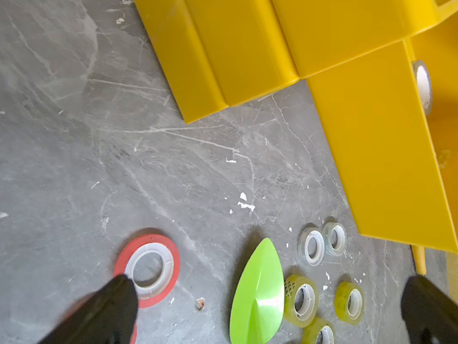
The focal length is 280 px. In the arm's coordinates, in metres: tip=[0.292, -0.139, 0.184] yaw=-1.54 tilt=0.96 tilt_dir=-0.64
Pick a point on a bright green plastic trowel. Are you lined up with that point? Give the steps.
Bright green plastic trowel: pixel (256, 315)
Spot straight below the gripper: (117, 239)
Offset right in the picture ≈ 0.142 m
Offset up in the picture ≈ -0.081 m
Picture right, in the arm's axes = (cos(yaw), sin(yaw)) = (cos(-1.54), sin(-1.54)) = (0.031, -1.000)
Picture up, in the arm's axes = (-sin(yaw), cos(yaw)) = (1.000, 0.031)
Move = offset right * picture right + offset up * picture up = 0.142 * (0.031, -1.000) + (-0.081) * (1.000, 0.031) = (-0.077, -0.145) m
Target = tip + move = (0.292, -0.139) + (-0.077, -0.145) = (0.215, -0.284) m
Length of the move = sqrt((-0.077)^2 + (-0.145)^2) = 0.164 m
Lined up (within 0.02 m)? 0.164 >= 0.02, so no
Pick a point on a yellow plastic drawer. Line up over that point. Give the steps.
Yellow plastic drawer: pixel (416, 164)
Spot straight below the gripper: (117, 239)
Offset right in the picture ≈ 0.081 m
Offset up in the picture ≈ 0.045 m
Picture right, in the arm's axes = (cos(yaw), sin(yaw)) = (cos(-1.54), sin(-1.54)) = (0.031, -1.000)
Picture up, in the arm's axes = (-sin(yaw), cos(yaw)) = (1.000, 0.031)
Move = offset right * picture right + offset up * picture up = 0.081 * (0.031, -1.000) + 0.045 * (1.000, 0.031) = (0.048, -0.080) m
Target = tip + move = (0.292, -0.139) + (0.048, -0.080) = (0.340, -0.219) m
Length of the move = sqrt(0.048^2 + (-0.080)^2) = 0.093 m
Already lined up (within 0.02 m)? 0.093 >= 0.02, so no
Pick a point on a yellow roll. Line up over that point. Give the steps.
Yellow roll: pixel (349, 301)
Spot straight below the gripper: (117, 239)
Offset right in the picture ≈ 0.315 m
Offset up in the picture ≈ -0.103 m
Picture right, in the arm's axes = (cos(yaw), sin(yaw)) = (cos(-1.54), sin(-1.54)) = (0.031, -1.000)
Picture up, in the arm's axes = (-sin(yaw), cos(yaw)) = (1.000, 0.031)
Move = offset right * picture right + offset up * picture up = 0.315 * (0.031, -1.000) + (-0.103) * (1.000, 0.031) = (-0.093, -0.318) m
Target = tip + move = (0.292, -0.139) + (-0.093, -0.318) = (0.199, -0.457) m
Length of the move = sqrt((-0.093)^2 + (-0.318)^2) = 0.331 m
Already lined up (within 0.02 m)? 0.331 >= 0.02, so no
